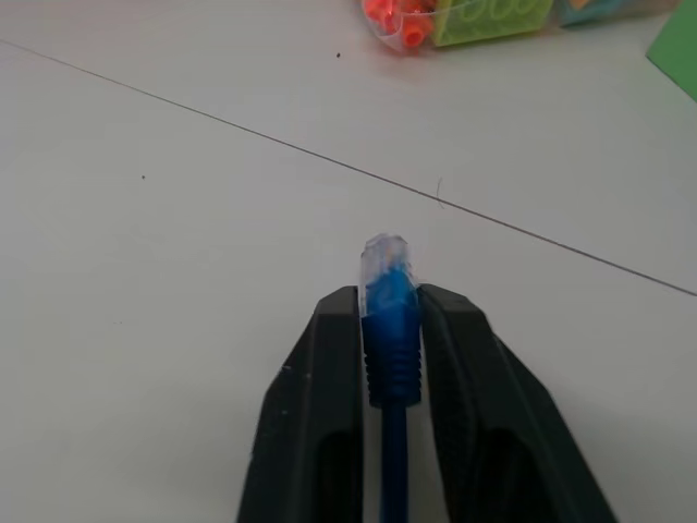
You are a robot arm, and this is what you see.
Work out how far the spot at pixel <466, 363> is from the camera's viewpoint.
It's roughly 6.6cm from the lens.
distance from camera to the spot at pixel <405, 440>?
It's about 8.3cm away.
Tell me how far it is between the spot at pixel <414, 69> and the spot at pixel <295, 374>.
~17.4cm
